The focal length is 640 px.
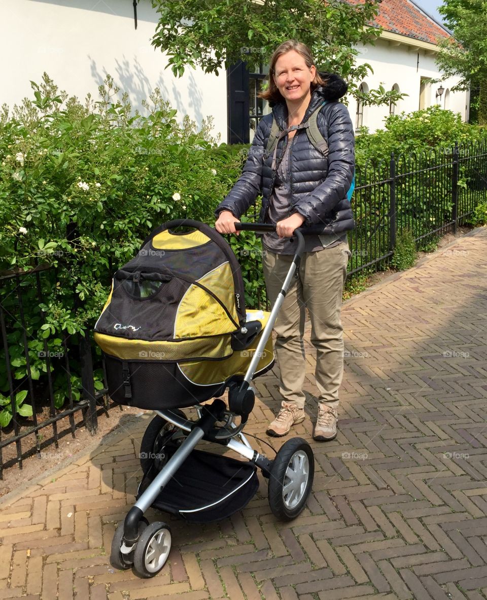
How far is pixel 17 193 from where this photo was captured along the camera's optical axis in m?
3.34

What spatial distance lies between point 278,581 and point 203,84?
398 inches

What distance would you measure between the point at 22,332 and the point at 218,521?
163 cm

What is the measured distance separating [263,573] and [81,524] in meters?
0.98

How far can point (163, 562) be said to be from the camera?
285cm

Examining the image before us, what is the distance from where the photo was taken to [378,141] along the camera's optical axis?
9914 millimetres

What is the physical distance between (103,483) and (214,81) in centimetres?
958

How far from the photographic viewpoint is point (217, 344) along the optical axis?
2.69 meters

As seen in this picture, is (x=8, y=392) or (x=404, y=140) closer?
(x=8, y=392)

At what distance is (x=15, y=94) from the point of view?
27.1 ft

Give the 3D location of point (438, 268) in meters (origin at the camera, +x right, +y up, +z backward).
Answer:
(2.53, 0.41, -8.27)

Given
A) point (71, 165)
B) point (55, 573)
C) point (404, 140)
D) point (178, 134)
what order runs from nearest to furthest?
1. point (55, 573)
2. point (71, 165)
3. point (178, 134)
4. point (404, 140)

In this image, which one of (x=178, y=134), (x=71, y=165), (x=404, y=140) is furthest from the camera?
(x=404, y=140)

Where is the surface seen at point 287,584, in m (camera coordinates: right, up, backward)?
(0.19, -1.23, -2.76)

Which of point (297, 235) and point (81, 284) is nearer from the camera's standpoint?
point (297, 235)

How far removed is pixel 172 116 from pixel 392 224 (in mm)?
4276

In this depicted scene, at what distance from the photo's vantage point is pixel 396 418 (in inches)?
168

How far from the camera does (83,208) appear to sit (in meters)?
3.61

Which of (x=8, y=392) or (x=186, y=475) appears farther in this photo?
(x=8, y=392)

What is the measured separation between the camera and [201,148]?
514 cm

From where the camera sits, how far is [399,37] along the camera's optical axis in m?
20.3

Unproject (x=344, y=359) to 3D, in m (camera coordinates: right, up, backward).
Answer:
(0.83, -0.49, -5.25)

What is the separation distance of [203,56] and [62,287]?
5.92 m
